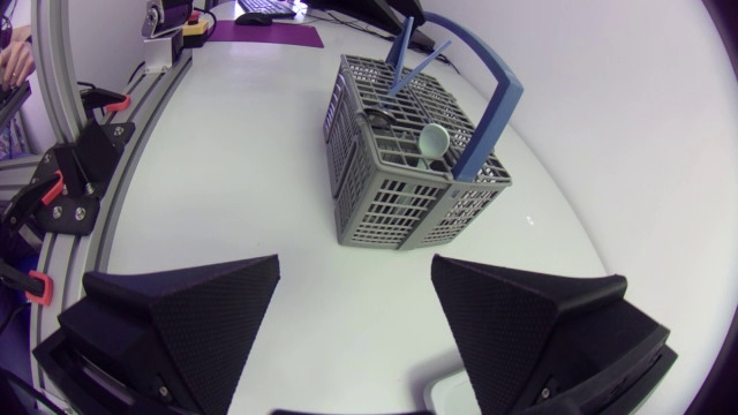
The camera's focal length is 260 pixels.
Question: Looking at this photo, is the spot at pixel (x=570, y=148) farther from the camera than the spot at pixel (x=494, y=85)?
Answer: No

Question: Say the depth of the basket @ (x=404, y=186). (in mm)
Answer: Somewhere near 207 mm.

Question: How much farther from the viewer is the spot at pixel (x=389, y=292) than the spot at pixel (x=330, y=390), in mm?
Answer: 78 mm more distance.

Question: Tell me how far into the scene the spot at pixel (x=231, y=52) sits, measured from the camera. (in mm)
Answer: It's roughly 498 mm from the lens.

Question: Which of the spot at pixel (x=310, y=181) and the spot at pixel (x=281, y=55) is at the greater distance from the camera?
Answer: It would be the spot at pixel (x=281, y=55).

